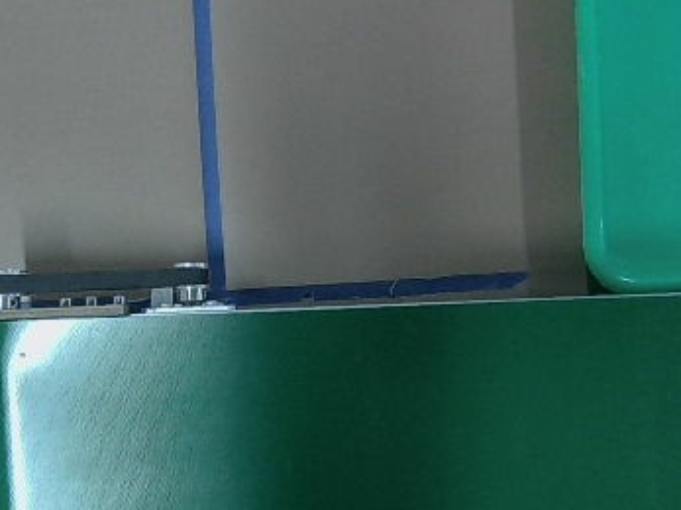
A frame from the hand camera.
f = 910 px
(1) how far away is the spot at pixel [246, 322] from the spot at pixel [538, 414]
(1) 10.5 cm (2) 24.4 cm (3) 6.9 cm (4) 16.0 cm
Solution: (4)
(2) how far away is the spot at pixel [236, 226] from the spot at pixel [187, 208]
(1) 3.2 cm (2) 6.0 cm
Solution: (1)
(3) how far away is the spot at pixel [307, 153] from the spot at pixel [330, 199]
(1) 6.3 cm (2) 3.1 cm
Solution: (2)
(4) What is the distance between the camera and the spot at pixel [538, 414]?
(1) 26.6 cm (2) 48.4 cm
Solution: (2)
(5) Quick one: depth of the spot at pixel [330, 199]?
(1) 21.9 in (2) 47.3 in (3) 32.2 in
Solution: (1)
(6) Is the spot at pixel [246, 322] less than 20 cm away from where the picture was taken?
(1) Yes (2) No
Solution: (2)
